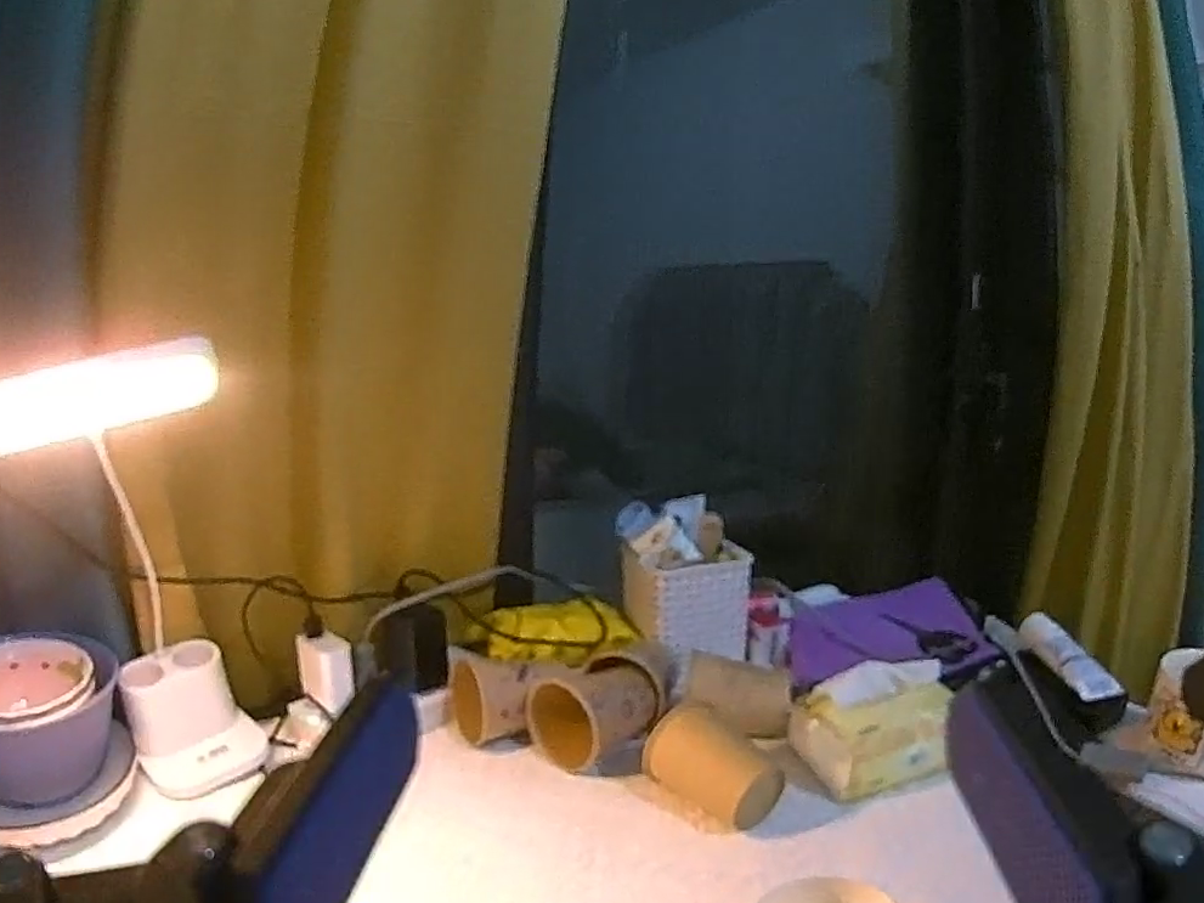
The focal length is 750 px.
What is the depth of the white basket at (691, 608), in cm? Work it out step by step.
True size ≈ 11.5 cm
Opposite edges: (623, 600), (747, 600)
Apparent size = 747 - 623 = 124 px
Distance = focal length * true size / apparent size = 750 * 11.5 / 124 = 69.6 cm
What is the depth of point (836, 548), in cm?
118.9
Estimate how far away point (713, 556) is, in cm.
69.5
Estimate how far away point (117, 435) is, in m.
0.403
